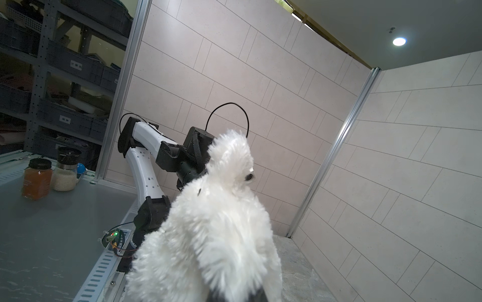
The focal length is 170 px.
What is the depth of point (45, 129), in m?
1.577
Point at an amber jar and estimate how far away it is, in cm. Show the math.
Pixel: (37, 174)
Endpoints: (35, 199), (39, 158)
Size in the image = √((39 − 35)² + (199 − 158)²) = 41 px
Actual size ≈ 11.4 cm
Depth = focal length × actual size ÷ size in the image = 170 × 11.4 ÷ 41 = 47.3 cm
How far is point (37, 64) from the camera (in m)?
1.399
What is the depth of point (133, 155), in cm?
52.3
